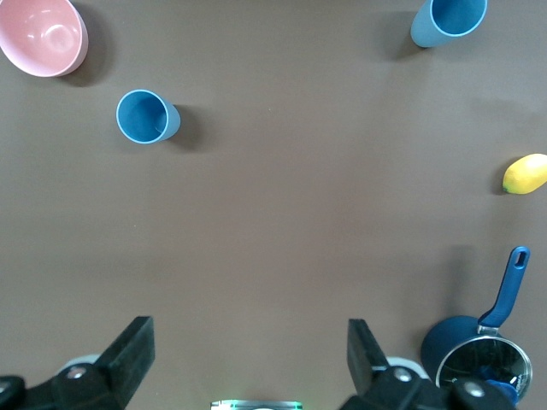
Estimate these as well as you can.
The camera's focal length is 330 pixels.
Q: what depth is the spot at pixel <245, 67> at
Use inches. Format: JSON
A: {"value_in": 22.6}
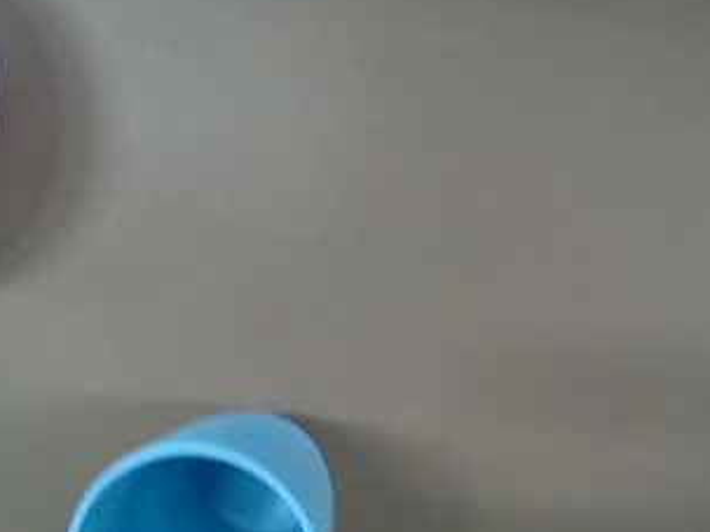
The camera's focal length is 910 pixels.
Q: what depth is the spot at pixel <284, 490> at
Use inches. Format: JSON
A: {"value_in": 10.5}
